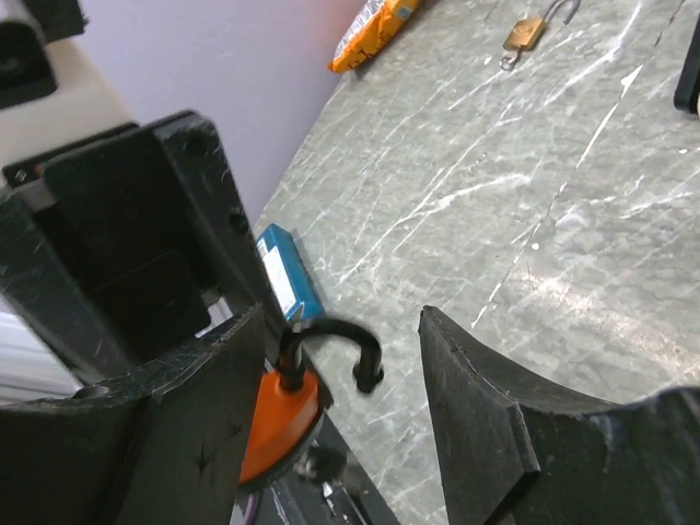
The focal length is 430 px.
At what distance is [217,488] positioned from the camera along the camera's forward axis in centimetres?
9.8

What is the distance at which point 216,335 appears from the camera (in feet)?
0.36

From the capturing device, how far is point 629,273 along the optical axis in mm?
302

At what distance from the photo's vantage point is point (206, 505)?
91 mm

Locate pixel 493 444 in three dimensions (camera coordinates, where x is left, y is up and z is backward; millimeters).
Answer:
(-22, -29, -68)

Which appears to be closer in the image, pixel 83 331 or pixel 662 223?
pixel 83 331

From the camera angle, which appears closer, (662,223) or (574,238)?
(662,223)

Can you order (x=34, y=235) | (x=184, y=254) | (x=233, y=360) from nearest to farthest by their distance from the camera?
(x=233, y=360) < (x=34, y=235) < (x=184, y=254)

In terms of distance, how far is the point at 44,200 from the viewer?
150 millimetres

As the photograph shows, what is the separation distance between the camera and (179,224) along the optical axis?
0.601 feet

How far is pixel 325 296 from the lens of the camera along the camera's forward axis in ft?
1.79

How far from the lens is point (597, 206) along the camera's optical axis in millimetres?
337

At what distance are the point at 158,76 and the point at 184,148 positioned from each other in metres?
0.60

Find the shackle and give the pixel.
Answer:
(328, 335)

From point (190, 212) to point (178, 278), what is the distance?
33 millimetres

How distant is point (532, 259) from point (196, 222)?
28.2 cm

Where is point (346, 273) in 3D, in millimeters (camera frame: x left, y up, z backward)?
(15, -17, -534)

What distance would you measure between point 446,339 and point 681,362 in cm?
23.8
